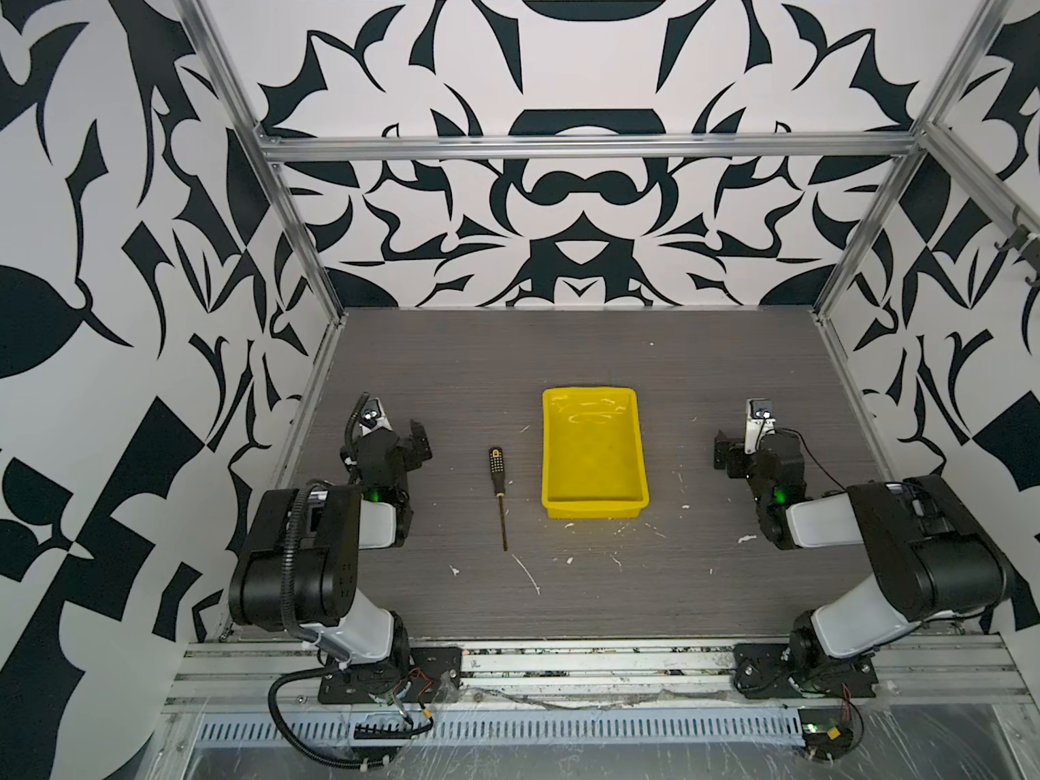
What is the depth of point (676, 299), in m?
1.270
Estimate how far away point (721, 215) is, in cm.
109.7
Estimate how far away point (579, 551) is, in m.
0.874
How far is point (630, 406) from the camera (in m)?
0.990
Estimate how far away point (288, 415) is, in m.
1.093
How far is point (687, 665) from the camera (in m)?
0.766
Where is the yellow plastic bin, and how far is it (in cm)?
(593, 463), 97.1 cm
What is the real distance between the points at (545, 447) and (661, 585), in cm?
29.6
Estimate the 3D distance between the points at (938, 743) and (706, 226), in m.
0.935
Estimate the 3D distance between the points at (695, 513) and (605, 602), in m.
0.222
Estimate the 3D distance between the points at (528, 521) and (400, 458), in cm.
26.9
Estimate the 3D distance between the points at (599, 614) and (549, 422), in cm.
33.2
